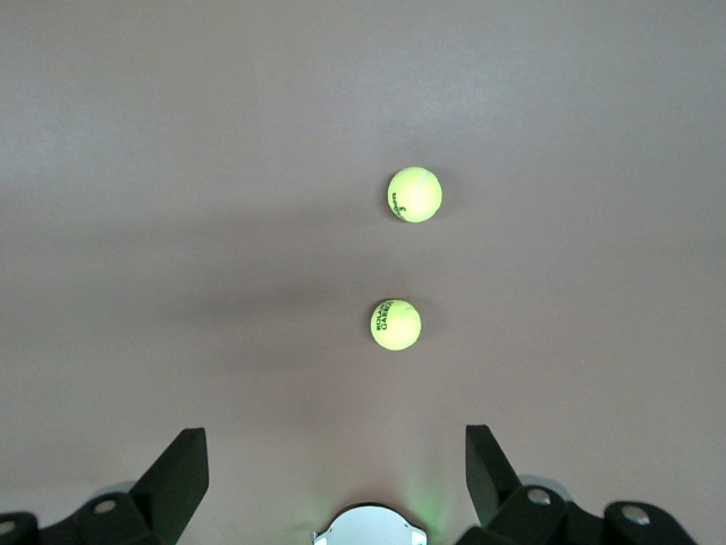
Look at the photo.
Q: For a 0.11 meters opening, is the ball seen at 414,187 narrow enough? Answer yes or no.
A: yes
